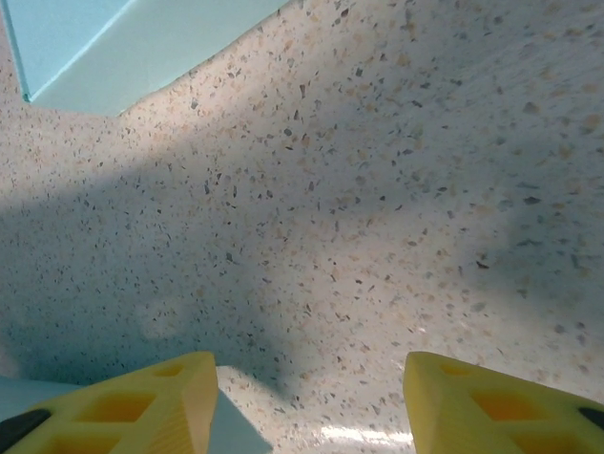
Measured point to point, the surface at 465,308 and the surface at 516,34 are 3.1 in apart.
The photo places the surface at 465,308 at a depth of 4.5 in.
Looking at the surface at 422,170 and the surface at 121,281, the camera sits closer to the surface at 422,170.
